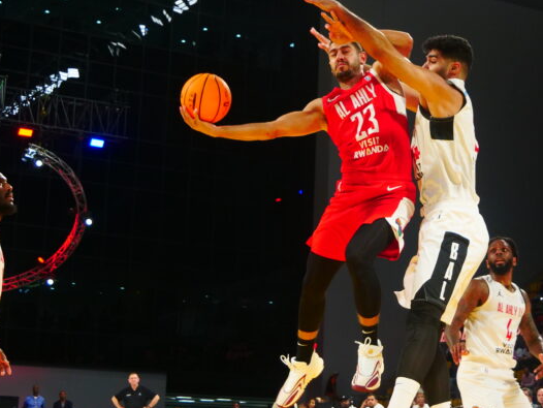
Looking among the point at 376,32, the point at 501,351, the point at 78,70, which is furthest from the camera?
the point at 78,70

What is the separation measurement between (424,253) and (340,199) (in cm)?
70

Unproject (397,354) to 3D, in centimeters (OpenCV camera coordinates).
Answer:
(301, 358, 2621)

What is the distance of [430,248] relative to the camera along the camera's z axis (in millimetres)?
5612

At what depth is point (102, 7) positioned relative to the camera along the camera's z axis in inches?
1010

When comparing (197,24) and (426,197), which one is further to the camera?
(197,24)

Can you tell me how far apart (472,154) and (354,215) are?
77cm

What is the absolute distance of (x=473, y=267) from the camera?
223 inches

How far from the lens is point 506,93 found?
28.2 meters

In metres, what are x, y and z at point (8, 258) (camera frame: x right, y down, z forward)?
(-5.64, 1.16, 24.05)

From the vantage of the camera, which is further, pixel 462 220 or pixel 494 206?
pixel 494 206

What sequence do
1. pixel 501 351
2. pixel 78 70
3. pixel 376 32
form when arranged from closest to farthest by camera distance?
1. pixel 376 32
2. pixel 501 351
3. pixel 78 70

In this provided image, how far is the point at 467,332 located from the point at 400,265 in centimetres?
1886

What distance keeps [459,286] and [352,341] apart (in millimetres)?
20286

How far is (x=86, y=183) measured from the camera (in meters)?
25.3

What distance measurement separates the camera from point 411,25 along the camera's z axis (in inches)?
1066

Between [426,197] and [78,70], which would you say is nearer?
[426,197]

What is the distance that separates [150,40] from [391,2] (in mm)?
6059

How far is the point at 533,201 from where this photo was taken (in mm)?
28264

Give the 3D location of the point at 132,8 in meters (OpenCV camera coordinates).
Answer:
(-3.29, -4.63, 25.99)

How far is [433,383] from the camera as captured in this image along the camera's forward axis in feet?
19.8

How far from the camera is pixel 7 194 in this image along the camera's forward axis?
605 cm

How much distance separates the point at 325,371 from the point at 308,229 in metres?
3.52
